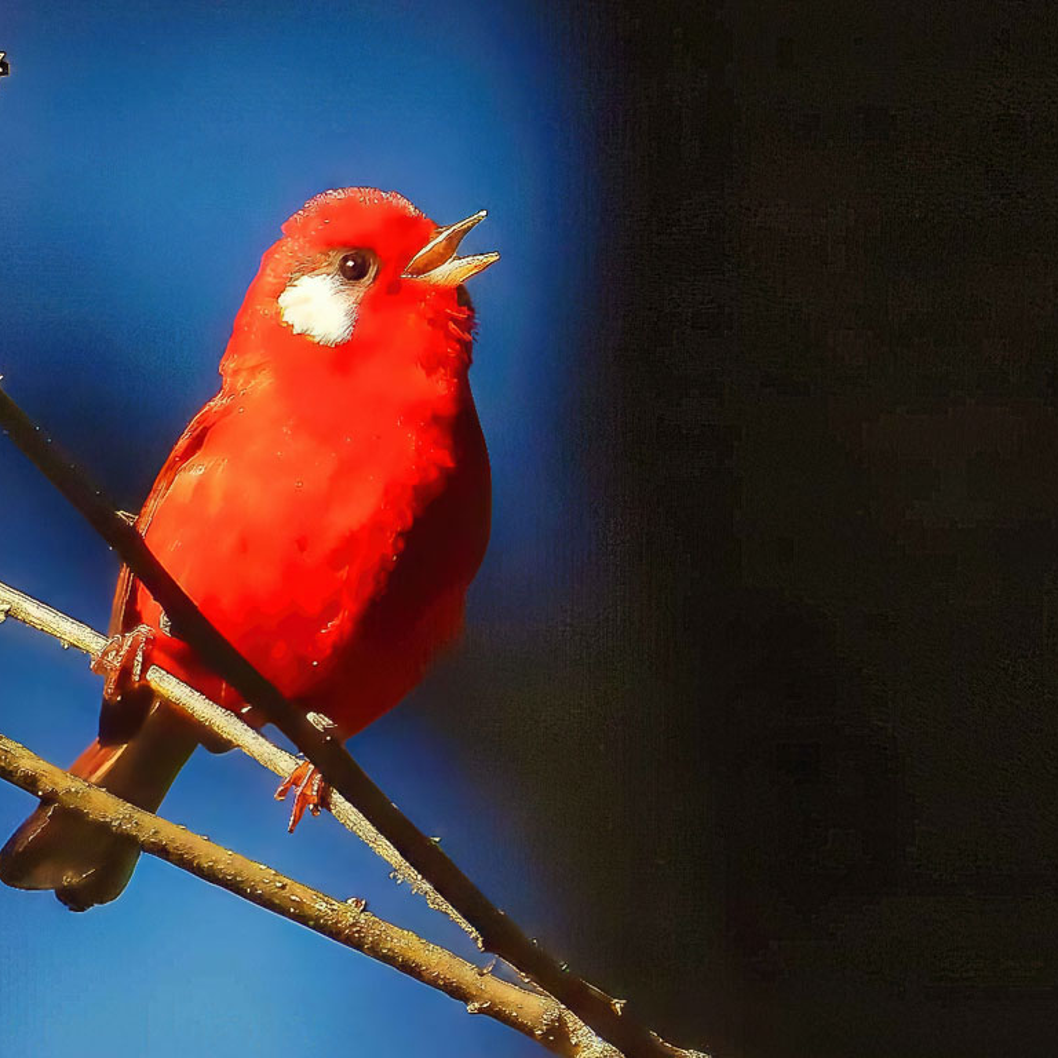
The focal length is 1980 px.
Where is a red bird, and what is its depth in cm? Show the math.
Pixel: (302, 515)
Edge pixels: (92, 904), (477, 216)
Span in pixels = sqrt((477 - 92)^2 + (904 - 216)^2) = 788 px
Real span: about 11.8 cm
Distance from the camera = focal length * real span / span in pixels = 1980 * 11.8 / 788 = 29.6 cm
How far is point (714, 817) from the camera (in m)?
0.34
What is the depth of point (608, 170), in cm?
34.9
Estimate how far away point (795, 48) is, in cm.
37.0
